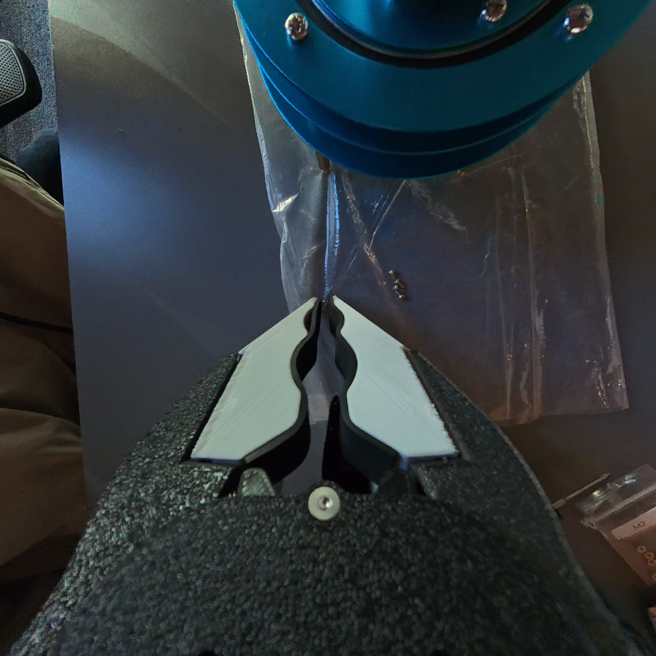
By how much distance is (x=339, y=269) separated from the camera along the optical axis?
0.501 ft

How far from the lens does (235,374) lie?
0.282ft

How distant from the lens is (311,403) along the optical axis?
159mm

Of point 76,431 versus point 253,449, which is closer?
point 253,449

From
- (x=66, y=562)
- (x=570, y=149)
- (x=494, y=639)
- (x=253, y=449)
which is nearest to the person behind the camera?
(x=494, y=639)

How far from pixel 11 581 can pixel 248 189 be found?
1.096ft

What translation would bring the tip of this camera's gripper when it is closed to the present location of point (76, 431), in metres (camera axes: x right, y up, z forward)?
(-0.215, -0.103, 0.084)

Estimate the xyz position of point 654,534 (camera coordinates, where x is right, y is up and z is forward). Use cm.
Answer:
(17.0, -10.7, 14.3)

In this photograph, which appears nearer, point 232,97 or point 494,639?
point 494,639

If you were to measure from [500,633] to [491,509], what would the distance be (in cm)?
2.0

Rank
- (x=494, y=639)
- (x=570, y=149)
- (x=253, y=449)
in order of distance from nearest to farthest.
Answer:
(x=494, y=639) → (x=253, y=449) → (x=570, y=149)

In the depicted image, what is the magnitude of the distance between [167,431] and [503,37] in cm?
13.4

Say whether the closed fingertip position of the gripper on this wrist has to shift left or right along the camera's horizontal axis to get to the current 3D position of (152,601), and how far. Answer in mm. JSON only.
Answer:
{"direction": "left", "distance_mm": 25}

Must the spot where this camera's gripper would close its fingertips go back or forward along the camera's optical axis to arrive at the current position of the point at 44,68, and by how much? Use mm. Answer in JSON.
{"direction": "forward", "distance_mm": 794}

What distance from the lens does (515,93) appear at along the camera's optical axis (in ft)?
0.238

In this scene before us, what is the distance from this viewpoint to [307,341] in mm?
101

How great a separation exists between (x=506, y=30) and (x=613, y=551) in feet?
0.782

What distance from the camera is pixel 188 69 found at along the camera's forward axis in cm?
15.4

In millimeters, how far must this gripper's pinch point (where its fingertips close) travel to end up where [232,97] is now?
124

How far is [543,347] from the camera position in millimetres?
145

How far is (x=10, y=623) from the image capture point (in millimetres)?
212

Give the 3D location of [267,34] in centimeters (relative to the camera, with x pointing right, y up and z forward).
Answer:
(-1.7, 8.2, 7.7)

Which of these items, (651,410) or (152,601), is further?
(651,410)

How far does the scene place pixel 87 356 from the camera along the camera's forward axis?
0.172 meters

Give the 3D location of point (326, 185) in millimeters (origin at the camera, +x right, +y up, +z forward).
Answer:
(-1, 78, 150)

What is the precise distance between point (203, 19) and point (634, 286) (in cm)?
26.8
